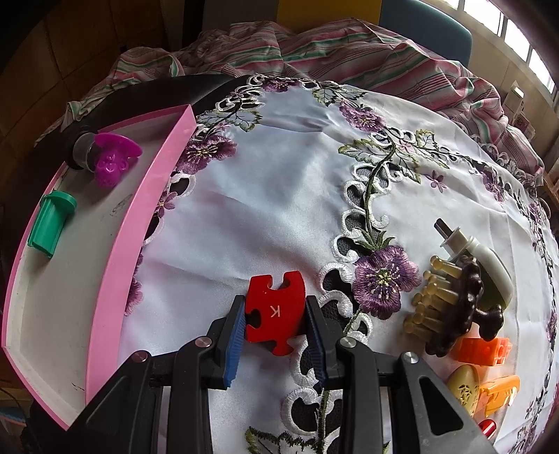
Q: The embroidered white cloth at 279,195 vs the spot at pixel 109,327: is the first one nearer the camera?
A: No
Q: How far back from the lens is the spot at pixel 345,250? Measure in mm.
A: 141 mm
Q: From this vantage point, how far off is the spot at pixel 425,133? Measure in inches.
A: 8.5 in
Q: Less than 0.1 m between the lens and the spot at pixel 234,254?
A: No
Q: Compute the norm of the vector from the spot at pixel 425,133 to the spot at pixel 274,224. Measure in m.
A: 0.263 m
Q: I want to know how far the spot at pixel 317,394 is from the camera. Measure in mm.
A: 97 mm
